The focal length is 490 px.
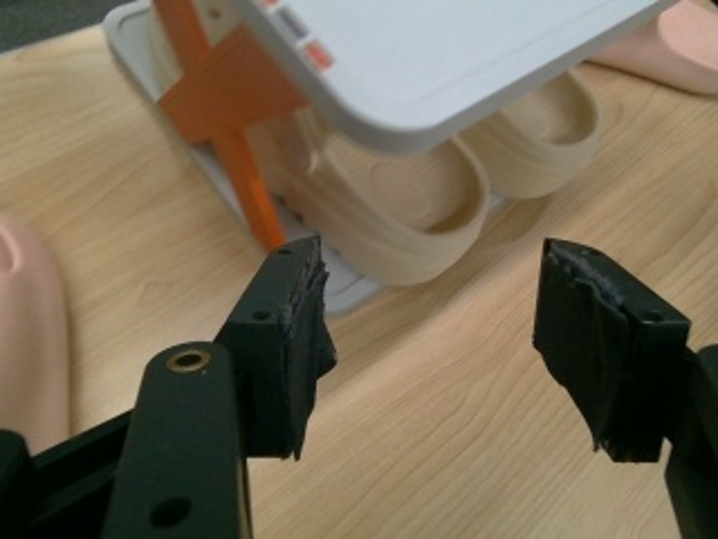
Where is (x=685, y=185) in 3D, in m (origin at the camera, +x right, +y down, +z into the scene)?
(0.264, -0.068, 0.378)

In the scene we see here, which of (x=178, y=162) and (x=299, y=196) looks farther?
(x=178, y=162)

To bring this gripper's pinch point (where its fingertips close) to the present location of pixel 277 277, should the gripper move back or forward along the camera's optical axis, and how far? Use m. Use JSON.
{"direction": "back", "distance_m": 0.020}

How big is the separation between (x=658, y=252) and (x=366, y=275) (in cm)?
22.8

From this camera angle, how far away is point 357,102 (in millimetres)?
133

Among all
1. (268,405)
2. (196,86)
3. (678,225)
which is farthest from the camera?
(678,225)

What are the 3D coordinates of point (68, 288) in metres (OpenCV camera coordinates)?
(-0.156, 0.010, 0.269)

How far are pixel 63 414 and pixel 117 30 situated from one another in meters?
0.25

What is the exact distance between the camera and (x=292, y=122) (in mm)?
240

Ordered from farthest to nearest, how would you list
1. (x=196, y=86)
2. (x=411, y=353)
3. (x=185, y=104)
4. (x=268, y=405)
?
(x=411, y=353), (x=185, y=104), (x=196, y=86), (x=268, y=405)

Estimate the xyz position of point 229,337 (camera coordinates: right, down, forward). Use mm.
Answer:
(-20, 11, 77)

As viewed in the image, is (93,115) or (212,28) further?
(93,115)

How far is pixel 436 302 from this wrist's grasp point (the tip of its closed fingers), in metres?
0.20

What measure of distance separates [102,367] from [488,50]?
23.4 cm

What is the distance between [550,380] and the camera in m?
0.29

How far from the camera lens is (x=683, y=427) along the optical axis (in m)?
0.07

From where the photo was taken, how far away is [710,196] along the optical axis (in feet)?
1.24

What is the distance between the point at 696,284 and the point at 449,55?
0.30 m

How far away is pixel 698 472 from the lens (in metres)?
0.07

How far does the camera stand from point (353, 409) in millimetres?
268

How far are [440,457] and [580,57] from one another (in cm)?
20.6

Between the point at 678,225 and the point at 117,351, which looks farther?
the point at 678,225

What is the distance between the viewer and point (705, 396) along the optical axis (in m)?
0.06

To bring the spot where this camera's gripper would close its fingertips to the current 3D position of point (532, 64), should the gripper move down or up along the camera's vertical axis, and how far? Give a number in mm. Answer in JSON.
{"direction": "up", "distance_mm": 67}

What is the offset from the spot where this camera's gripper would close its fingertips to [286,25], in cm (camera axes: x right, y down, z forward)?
(-3.6, -7.1, 2.8)

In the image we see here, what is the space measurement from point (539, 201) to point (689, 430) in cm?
30.0

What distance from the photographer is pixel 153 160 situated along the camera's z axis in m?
0.31
